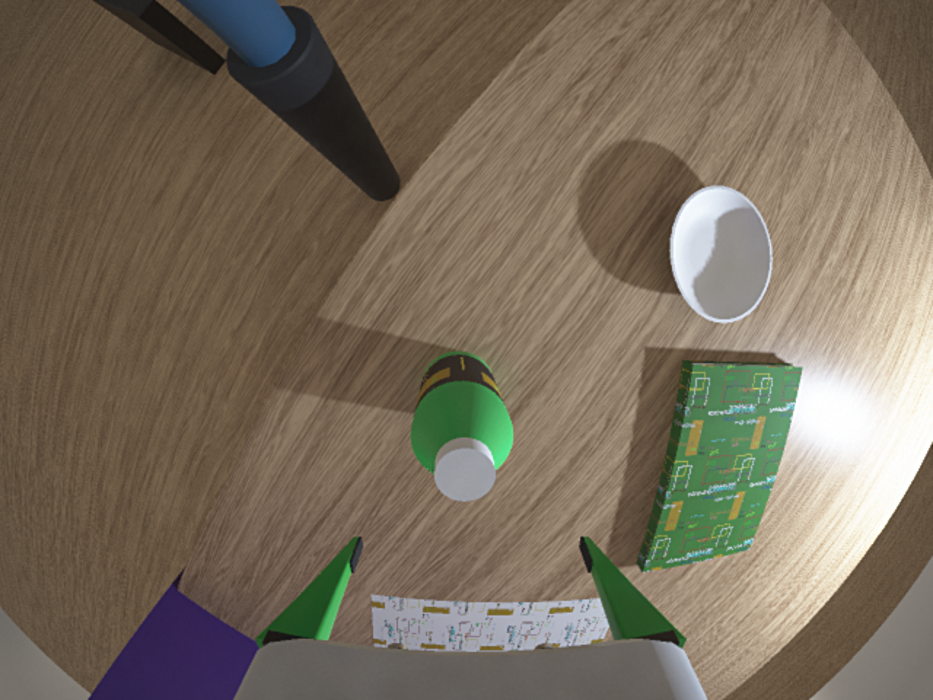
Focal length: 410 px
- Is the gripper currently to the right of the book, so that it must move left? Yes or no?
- No
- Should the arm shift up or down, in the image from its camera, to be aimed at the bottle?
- Up in the wrist-cam view.
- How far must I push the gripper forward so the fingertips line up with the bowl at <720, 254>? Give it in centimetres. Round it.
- Still 22 centimeters.
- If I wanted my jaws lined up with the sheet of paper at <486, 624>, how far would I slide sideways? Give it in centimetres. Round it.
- 2 centimeters right or so.
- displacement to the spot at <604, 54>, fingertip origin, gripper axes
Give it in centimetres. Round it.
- To get to the spot at <604, 54>: 12 centimeters right, 31 centimeters up and 22 centimeters forward.
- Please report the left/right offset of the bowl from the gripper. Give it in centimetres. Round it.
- 24 centimeters right, approximately.
